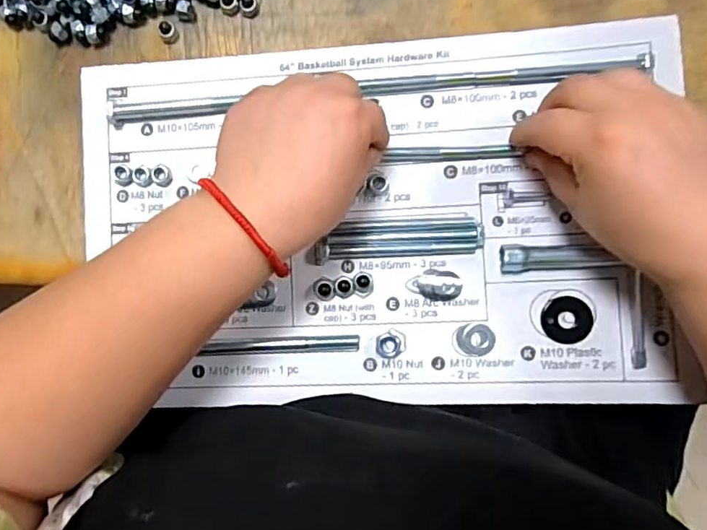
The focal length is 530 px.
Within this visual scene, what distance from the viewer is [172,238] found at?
0.827ft

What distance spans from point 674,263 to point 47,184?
1.283 ft

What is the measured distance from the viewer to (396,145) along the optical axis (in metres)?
0.364

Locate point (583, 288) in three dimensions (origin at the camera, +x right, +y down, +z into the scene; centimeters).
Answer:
(14.3, 1.4, 36.3)

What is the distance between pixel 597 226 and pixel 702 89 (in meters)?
0.146

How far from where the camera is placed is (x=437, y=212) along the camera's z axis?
364 millimetres

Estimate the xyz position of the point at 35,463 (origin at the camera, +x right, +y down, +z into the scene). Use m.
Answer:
(-0.154, 0.096, 0.244)

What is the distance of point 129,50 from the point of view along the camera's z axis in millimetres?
365

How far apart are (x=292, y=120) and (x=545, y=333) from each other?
0.212 metres

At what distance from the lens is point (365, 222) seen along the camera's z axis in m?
0.362

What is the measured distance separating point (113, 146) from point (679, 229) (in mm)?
339

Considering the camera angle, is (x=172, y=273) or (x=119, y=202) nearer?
(x=172, y=273)

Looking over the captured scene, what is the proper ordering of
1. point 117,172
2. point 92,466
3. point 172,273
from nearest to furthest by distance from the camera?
point 172,273, point 92,466, point 117,172

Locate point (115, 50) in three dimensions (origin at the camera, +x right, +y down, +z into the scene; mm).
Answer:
(-173, -156, 366)

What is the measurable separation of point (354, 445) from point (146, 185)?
22.9cm

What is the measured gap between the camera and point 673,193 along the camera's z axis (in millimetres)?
276

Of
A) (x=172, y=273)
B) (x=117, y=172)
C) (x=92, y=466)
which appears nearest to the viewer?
(x=172, y=273)

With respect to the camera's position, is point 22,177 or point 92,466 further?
point 22,177

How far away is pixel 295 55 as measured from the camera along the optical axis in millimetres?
365

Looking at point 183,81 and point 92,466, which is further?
point 183,81

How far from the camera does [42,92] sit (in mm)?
365

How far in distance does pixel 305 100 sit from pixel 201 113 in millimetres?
121

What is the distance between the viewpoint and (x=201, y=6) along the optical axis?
364 mm
